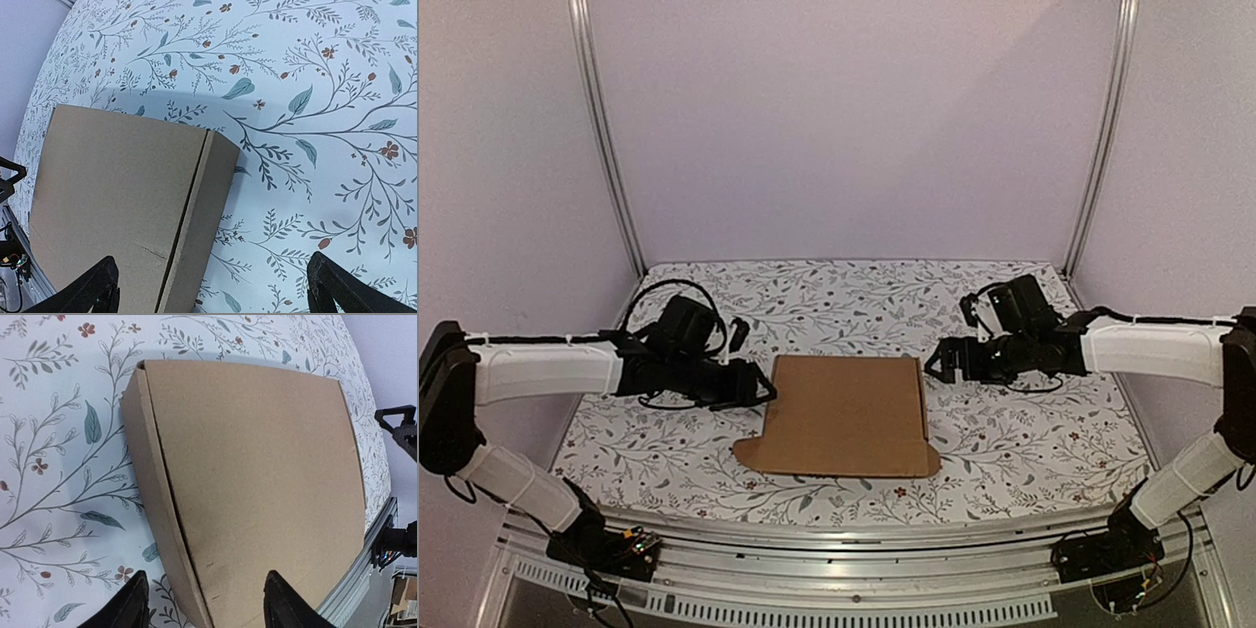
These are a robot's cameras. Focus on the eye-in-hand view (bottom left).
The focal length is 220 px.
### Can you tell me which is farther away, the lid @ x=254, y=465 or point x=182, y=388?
lid @ x=254, y=465

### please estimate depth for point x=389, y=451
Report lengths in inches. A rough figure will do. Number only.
21

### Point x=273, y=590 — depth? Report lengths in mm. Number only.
75

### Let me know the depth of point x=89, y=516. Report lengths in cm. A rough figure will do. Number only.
15

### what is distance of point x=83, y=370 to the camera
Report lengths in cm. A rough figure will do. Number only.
15

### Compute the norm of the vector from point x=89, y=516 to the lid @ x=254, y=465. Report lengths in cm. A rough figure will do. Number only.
12

